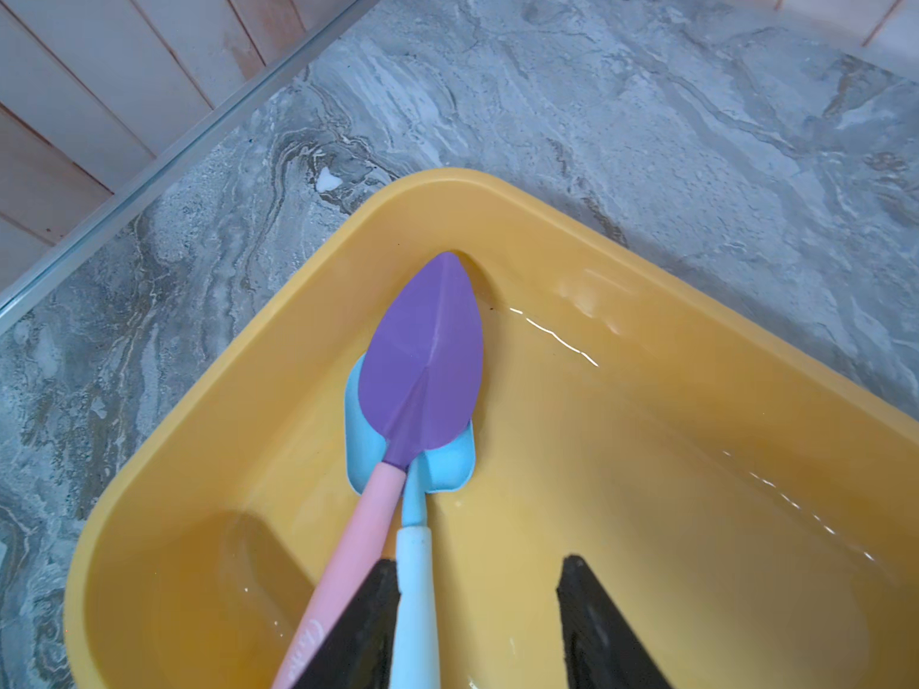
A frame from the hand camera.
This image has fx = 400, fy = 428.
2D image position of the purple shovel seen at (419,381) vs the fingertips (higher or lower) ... higher
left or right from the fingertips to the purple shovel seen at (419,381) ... left
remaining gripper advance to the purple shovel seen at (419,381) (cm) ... 11.4
